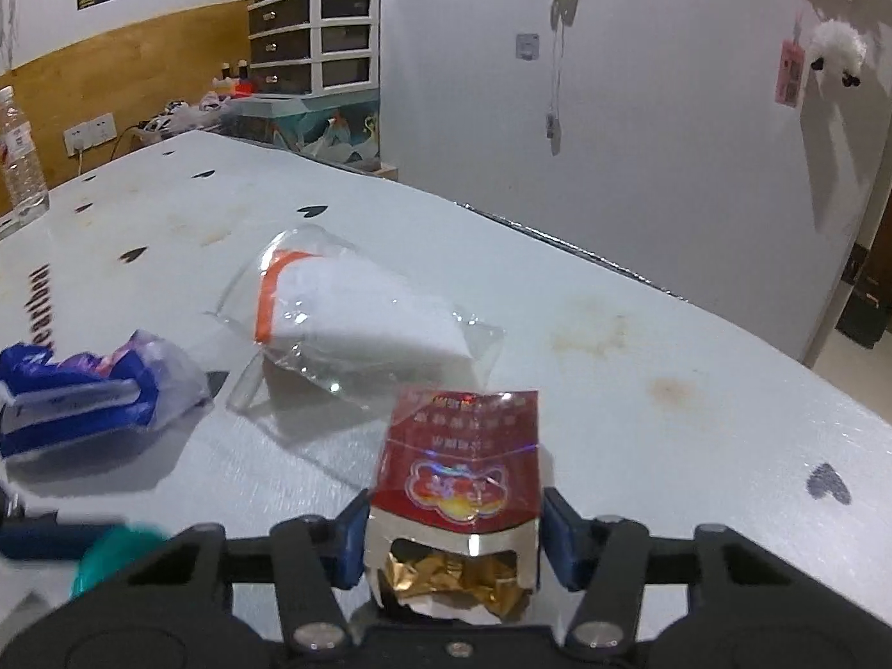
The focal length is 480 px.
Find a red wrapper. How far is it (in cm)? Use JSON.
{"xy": [458, 467], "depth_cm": 13.0}
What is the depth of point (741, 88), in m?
0.542
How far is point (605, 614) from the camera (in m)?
0.061
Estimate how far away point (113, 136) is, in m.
1.002
